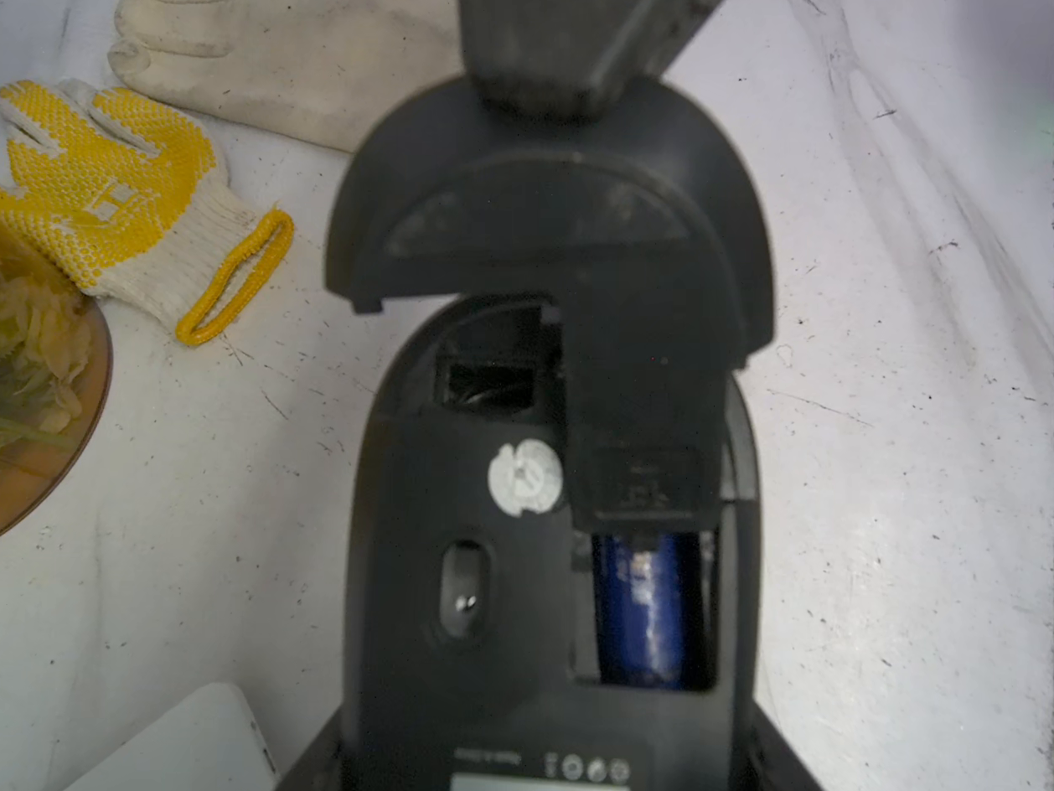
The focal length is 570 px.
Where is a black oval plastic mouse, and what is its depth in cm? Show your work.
Pixel: (415, 670)
Edges: (347, 604), (756, 617)
Size in pixels = sqrt((756 - 347)^2 + (617 - 604)^2) = 409 px
Real size: about 5.5 cm
Distance from the camera = focal length * real size / size in pixels = 570 * 5.5 / 409 = 7.7 cm
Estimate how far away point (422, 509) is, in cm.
7.6
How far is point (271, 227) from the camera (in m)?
0.277
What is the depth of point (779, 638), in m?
0.208
